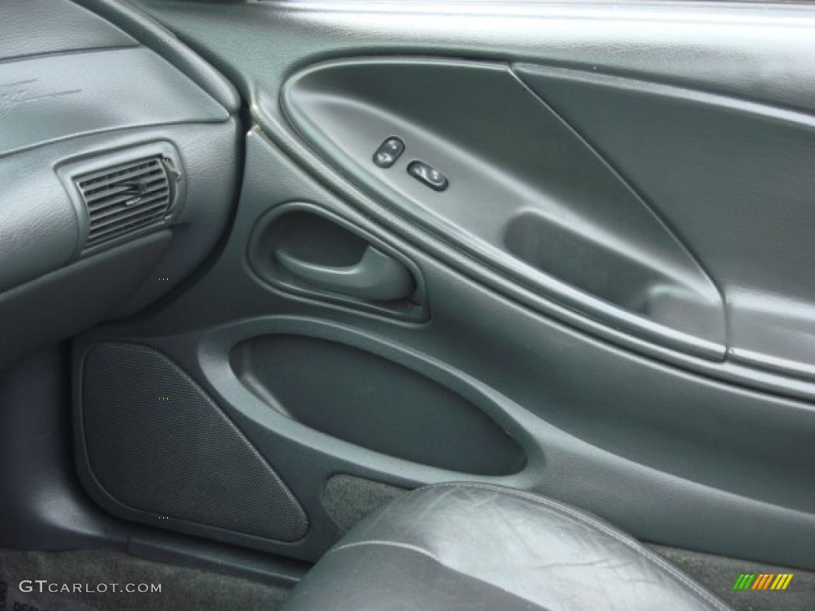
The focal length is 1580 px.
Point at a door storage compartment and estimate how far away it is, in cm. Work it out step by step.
Location: (375, 403)
Edge pixels: (233, 349), (524, 462)
Apparent span = √((524 - 233)² + (462 - 349)²) = 312 px
True span ≈ 28.3 cm
Depth = focal length · true span / apparent span = 1580 · 28.3 / 312 = 143.3 cm
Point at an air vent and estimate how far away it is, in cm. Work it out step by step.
Location: (126, 198)
Edge pixels: (89, 219), (175, 170)
Apparent span = √((175 - 89)² + (219 - 170)²) = 99 px
True span ≈ 8.0 cm
Depth = focal length · true span / apparent span = 1580 · 8.0 / 99 = 127.7 cm
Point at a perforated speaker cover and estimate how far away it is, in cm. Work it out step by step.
Location: (177, 449)
Edge pixels: (85, 372), (295, 540)
Apparent span = √((295 - 85)² + (540 - 372)²) = 269 px
True span ≈ 25.1 cm
Depth = focal length · true span / apparent span = 1580 · 25.1 / 269 = 147.4 cm
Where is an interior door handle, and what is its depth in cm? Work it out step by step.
Location: (356, 275)
Edge pixels: (278, 262), (413, 283)
Apparent span = √((413 - 278)² + (283 - 262)²) = 137 px
True span ≈ 12.0 cm
Depth = focal length · true span / apparent span = 1580 · 12.0 / 137 = 138.4 cm
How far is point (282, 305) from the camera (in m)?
1.42
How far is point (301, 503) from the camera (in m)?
1.46
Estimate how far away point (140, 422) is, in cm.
147.9
